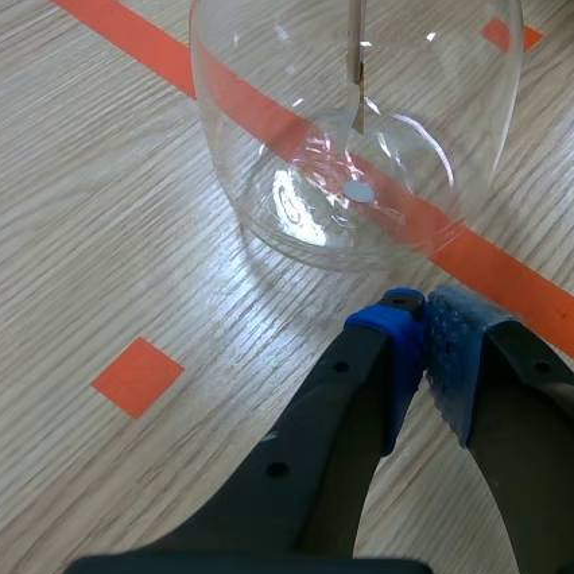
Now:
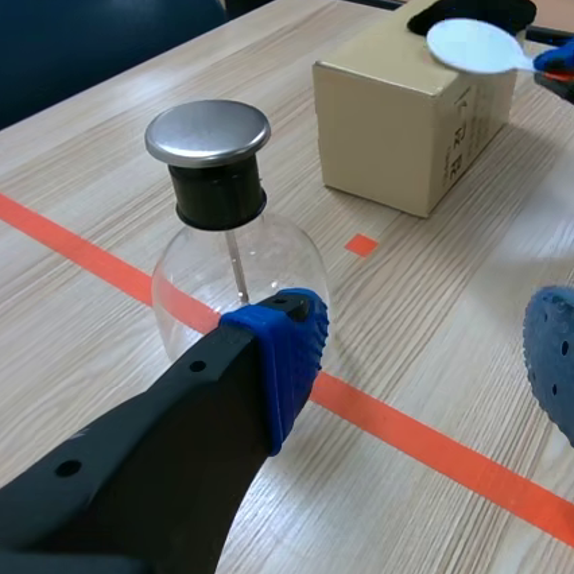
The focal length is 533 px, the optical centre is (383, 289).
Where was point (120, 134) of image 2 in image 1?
out of view
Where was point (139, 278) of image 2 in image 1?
[169, 47]
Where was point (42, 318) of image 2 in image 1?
[15, 91]
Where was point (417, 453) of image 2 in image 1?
out of view
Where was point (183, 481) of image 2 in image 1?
on the gripper
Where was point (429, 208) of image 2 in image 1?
out of view
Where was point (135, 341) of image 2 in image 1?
[158, 142]
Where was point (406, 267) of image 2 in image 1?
out of view
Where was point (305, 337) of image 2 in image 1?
on the gripper
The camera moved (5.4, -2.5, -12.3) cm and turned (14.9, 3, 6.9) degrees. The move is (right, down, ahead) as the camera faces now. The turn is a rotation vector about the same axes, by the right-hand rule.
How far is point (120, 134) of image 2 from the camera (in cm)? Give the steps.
In image 1: out of view, so can't triangulate
Depth by eye: about 49.9 cm
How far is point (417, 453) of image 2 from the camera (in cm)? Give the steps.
In image 1: out of view, so can't triangulate
Depth by eye: about 28.2 cm
